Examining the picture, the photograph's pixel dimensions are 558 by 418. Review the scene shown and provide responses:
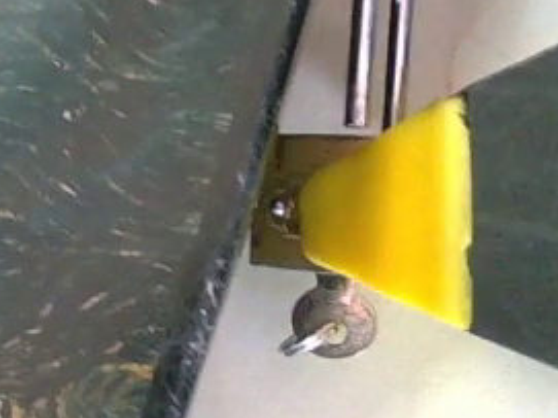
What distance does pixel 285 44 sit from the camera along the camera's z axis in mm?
97

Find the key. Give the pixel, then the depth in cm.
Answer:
[328,326], 17.4 cm

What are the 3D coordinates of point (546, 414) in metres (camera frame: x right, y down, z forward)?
(0.056, 0.044, 0.182)

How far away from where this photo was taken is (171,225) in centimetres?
9.3

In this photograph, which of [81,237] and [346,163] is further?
[346,163]

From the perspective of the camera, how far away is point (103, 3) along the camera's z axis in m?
0.096

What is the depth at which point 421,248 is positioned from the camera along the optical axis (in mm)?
128

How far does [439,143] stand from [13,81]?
6.4 centimetres

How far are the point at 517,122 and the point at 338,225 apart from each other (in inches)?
1.45

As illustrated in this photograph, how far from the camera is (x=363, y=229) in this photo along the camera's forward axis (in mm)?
141

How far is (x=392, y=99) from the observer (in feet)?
0.584

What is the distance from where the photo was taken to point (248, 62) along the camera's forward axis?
3.77 inches

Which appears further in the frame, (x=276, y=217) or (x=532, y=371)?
(x=532, y=371)

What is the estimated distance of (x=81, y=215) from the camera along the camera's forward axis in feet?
0.303

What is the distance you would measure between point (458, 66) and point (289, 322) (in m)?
0.069

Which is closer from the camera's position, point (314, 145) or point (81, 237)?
point (81, 237)

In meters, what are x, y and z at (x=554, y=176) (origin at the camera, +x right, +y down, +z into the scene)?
(0.037, -0.004, 0.118)

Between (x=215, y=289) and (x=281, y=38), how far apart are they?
0.030 metres
